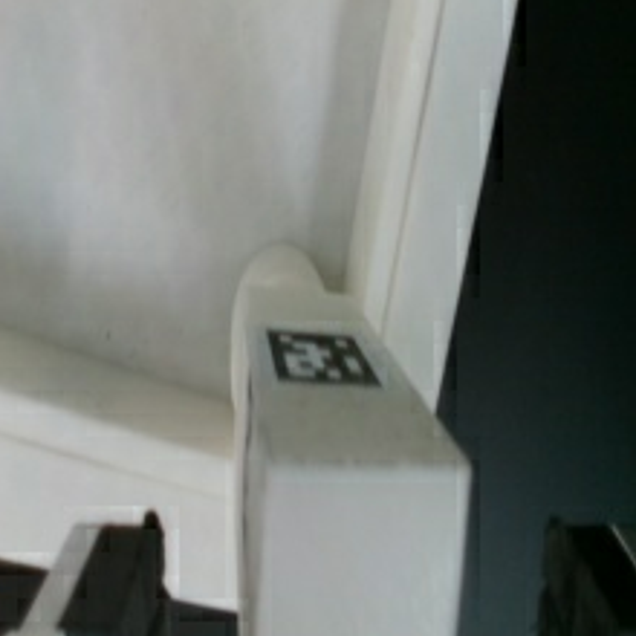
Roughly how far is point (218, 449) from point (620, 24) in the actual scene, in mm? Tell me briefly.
Approximately 165 mm.
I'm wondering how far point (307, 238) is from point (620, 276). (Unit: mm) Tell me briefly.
128 mm or so.
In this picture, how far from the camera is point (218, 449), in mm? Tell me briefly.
Estimated at 137 mm.
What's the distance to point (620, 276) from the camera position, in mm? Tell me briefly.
Close to 183 mm.
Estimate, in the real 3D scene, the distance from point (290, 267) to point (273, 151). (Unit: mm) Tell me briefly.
Close to 22 mm.
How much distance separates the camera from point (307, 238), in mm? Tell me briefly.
Depth: 155 mm.
